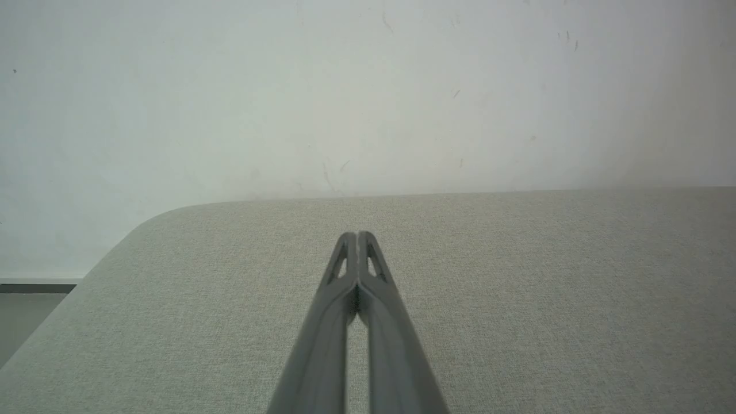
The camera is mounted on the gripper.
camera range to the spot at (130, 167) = 21.7 inches
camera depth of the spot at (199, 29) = 17.0 inches
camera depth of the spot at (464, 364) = 7.9 inches
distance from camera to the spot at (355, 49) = 17.5 inches
